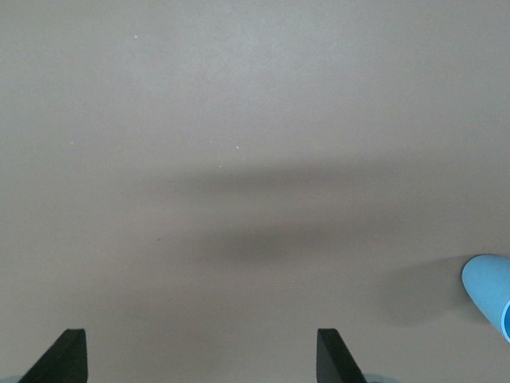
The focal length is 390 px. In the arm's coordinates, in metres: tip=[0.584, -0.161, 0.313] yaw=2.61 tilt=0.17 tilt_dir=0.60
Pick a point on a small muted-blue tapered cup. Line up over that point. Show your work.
Small muted-blue tapered cup: pixel (505, 288)
Going straight down, the gripper lands at: (237, 177)
Gap right in the image ≈ 0.280 m
Gap up in the image ≈ -0.102 m
Image right, in the arm's axes = (cos(yaw), sin(yaw)) = (cos(2.61), sin(2.61)) = (-0.862, 0.507)
Image up, in the arm's axes = (-sin(yaw), cos(yaw)) = (-0.507, -0.862)
Move = gap right · image right + gap up · image up = 0.280 · (-0.862, 0.507) + (-0.102) · (-0.507, -0.862) = (-0.190, 0.230) m
Goal = tip + move = (0.584, -0.161) + (-0.190, 0.230) = (0.394, 0.069) m
Length of the move = √((-0.190)² + 0.230²) = 0.298 m
Already lined up (within 0.02 m)? 0.298 ≥ 0.02, so no
